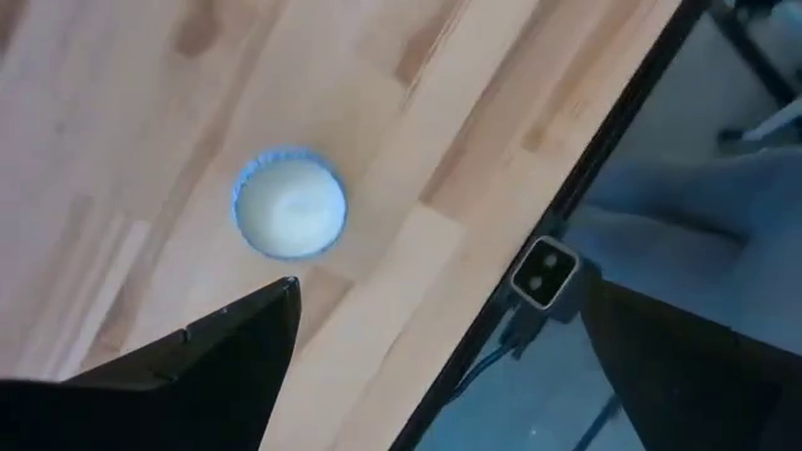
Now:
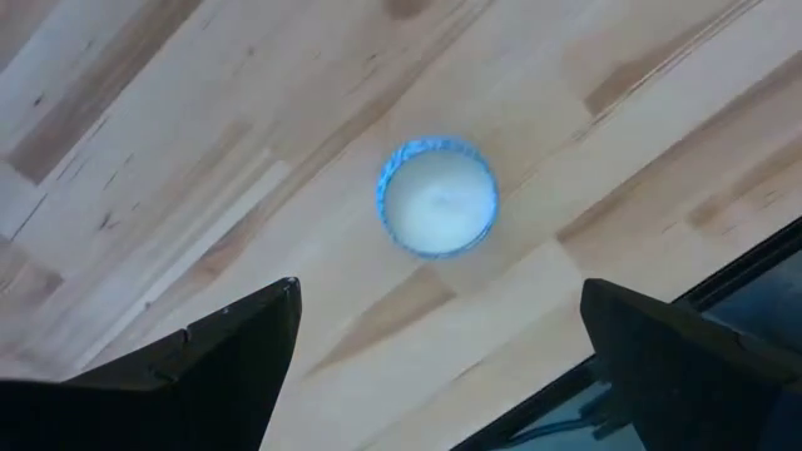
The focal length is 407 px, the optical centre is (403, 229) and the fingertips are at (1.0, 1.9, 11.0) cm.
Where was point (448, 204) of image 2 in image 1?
[303, 207]
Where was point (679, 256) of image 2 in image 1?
[530, 179]
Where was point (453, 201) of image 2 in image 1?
[305, 203]
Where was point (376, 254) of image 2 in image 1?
[265, 274]
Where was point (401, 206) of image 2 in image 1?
[259, 224]
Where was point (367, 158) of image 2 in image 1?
[219, 191]
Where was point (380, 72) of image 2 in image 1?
[199, 108]
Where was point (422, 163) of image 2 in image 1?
[261, 180]
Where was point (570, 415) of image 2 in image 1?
[493, 347]
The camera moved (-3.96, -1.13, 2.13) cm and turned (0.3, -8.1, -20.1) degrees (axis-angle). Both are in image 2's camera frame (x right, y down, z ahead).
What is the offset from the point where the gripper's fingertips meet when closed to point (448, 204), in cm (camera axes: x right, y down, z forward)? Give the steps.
Match in image 1: (303, 207)
Lens distortion: small
Without the rotation = (303, 207) rotated by (-0.3, 8.1, 20.1) degrees = (374, 187)
Disparity in x = 374 - 448 = -74 px
Pixels from centre = 374 - 403 = -29 px
Depth = (focal length · move right - pixels from centre · move ahead) / disparity = (407 · (-3.96) - (-29) · 2.13) / (-74) = (-1611.72 - (-61.77)) / (-74) = -1549.95 / (-74) = 20.9 cm
Right of the camera = (x - centre x) · depth / focal length = (448 - 403) · 20.9 / 407 = 2.3 cm
Down from the camera = (y - centre y) · depth / focal length = (204 - 229) · 20.9 / 407 = -1.3 cm
From the fingertips = (right, down, depth) - fingertips = (2.3, -1.3, 20.9) - (1.0, 1.9, 11.0) = (1.3, -3.2, 9.9) cm
Would closing now pinch that exact spot? no
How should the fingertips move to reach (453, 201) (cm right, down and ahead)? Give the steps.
Match in image 1: (305, 203)
Lens distortion: small
Without the rotation = (305, 203) rotated by (-0.3, 8.1, 20.1) degrees = (377, 184)
Disparity in x = 377 - 453 = -76 px
Pixels from centre = 377 - 403 = -26 px
Depth = (focal length · move right - pixels from centre · move ahead) / disparity = (407 · (-3.96) - (-26) · 2.13) / (-76) = (-1611.72 - (-55.38)) / (-76) = -1556.34 / (-76) = 20.5 cm
Right of the camera = (x - centre x) · depth / focal length = (453 - 403) · 20.5 / 407 = 2.5 cm
Down from the camera = (y - centre y) · depth / focal length = (201 - 229) · 20.5 / 407 = -1.4 cm
From the fingertips = (right, down, depth) - fingertips = (2.5, -1.4, 20.5) - (1.0, 1.9, 11.0) = (1.5, -3.3, 9.5) cm
Would closing now pinch that exact spot? no
